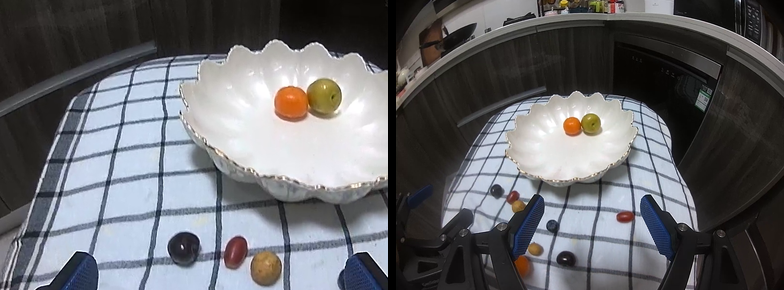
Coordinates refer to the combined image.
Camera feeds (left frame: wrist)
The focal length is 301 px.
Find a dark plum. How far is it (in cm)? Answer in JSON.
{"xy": [183, 248], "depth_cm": 24.1}
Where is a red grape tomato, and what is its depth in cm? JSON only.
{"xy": [235, 252], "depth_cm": 24.5}
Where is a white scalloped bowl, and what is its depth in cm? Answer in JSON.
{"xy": [249, 141], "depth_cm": 35.5}
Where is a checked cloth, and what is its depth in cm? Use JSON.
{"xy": [137, 208], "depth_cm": 29.4}
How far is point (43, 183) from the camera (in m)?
0.311
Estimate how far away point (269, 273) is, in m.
0.223
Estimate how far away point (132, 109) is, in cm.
41.5
